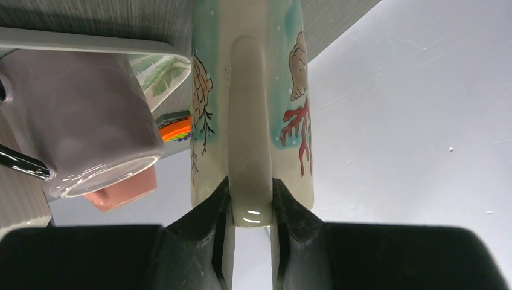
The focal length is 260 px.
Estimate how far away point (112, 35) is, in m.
0.19
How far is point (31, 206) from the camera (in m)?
0.18
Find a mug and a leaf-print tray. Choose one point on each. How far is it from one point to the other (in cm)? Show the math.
Mug: pixel (251, 117), depth ≈ 12.5 cm
Leaf-print tray: pixel (160, 66), depth ≈ 25.5 cm
Offset across the image ≈ 11.1 cm
Depth offset = 25.5 - 12.5 = 13.0 cm
Straight-line distance = sqrt(offset across the image^2 + depth offset^2) = sqrt(11.1^2 + 13.0^2) = 17.1 cm
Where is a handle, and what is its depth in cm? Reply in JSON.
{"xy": [16, 161], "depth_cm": 13.9}
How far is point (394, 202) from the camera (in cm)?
49.2
